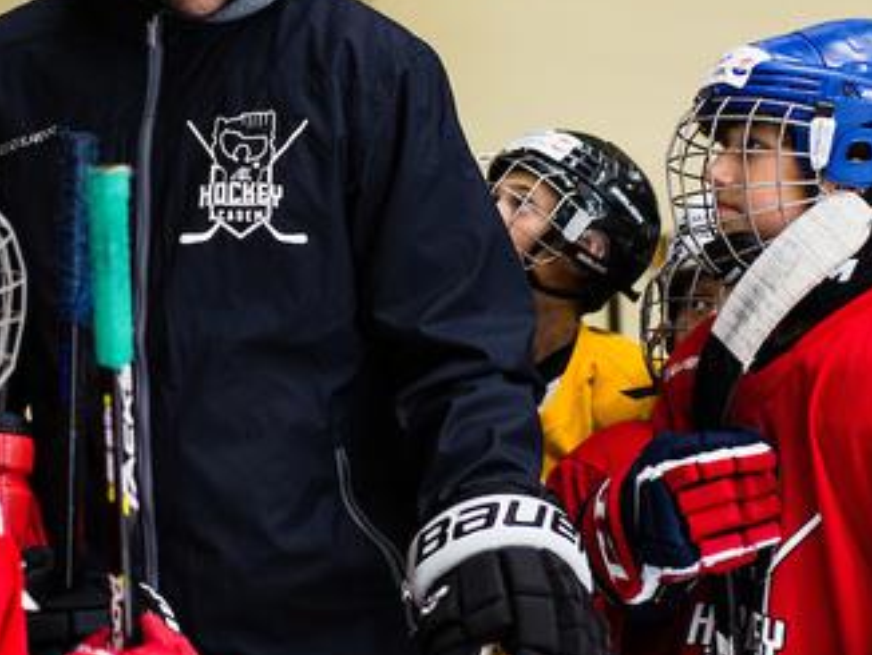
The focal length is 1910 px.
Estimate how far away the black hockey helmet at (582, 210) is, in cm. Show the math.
Edges: (525, 136), (633, 298)
Real size ≈ 30.5 cm
Apparent size = √((633 - 525)² + (298 - 136)²) = 195 px
Distance from the camera = focal length × real size / apparent size = 1910 × 30.5 / 195 = 298.7 cm
